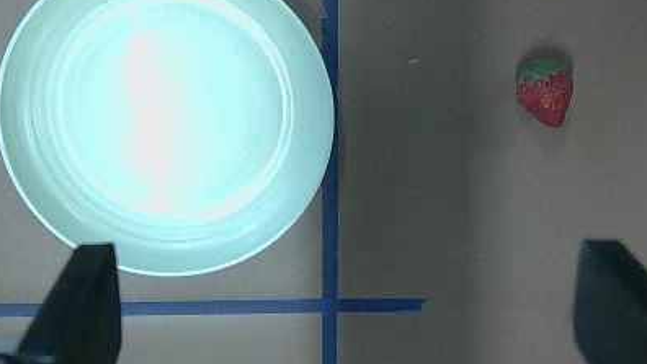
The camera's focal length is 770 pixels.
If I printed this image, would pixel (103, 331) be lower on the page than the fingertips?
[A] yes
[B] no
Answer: [A]
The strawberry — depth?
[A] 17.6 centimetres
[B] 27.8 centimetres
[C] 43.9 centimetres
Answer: [C]
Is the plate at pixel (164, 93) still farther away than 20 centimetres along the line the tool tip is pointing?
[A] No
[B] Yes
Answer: [B]
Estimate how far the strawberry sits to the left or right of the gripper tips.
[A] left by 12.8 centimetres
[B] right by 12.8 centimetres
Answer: [B]
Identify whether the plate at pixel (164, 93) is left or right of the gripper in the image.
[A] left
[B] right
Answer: [A]
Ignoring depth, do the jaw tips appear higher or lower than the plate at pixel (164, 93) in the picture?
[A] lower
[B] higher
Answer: [A]
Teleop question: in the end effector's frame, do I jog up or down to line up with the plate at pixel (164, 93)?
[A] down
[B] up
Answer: [A]
